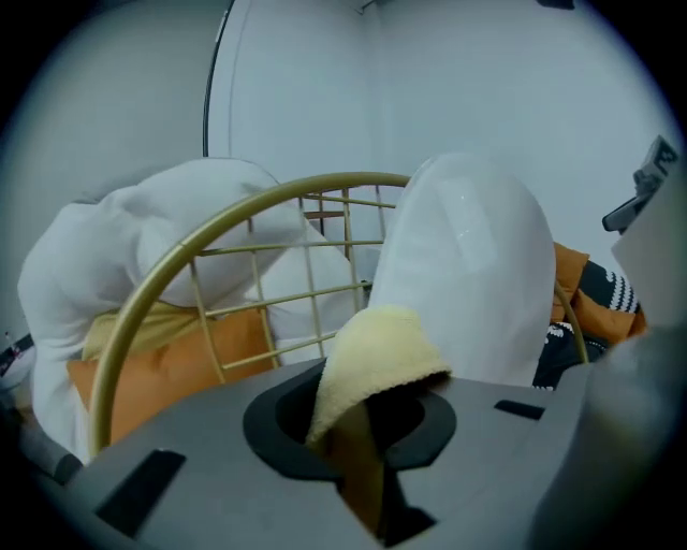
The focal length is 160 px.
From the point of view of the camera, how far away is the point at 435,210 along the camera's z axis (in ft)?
0.51

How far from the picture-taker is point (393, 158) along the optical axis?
97.1 centimetres

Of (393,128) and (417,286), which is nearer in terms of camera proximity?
(417,286)

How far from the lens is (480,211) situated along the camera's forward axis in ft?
0.50

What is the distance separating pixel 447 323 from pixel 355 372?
0.12m

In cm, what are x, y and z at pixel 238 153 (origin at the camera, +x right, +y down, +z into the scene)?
(-50.5, -58.6, 59.1)

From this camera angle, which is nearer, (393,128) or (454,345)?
(454,345)

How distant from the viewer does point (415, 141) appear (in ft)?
2.67

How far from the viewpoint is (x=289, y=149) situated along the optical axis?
2.380 ft

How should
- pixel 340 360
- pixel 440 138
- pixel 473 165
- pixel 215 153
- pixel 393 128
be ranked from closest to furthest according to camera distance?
pixel 340 360 → pixel 473 165 → pixel 215 153 → pixel 440 138 → pixel 393 128

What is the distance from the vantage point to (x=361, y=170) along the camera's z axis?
102.4cm

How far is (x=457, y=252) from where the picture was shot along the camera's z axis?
15.4 centimetres

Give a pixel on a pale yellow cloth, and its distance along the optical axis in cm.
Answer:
(376,360), 7.3 cm

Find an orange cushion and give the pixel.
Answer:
(173, 371)

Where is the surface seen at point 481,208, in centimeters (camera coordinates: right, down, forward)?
(16.6, -7.9, 15.3)

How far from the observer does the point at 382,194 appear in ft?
3.69

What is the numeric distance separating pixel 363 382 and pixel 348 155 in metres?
1.20

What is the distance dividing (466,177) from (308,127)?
98.9cm

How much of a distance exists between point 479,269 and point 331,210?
38.51 inches
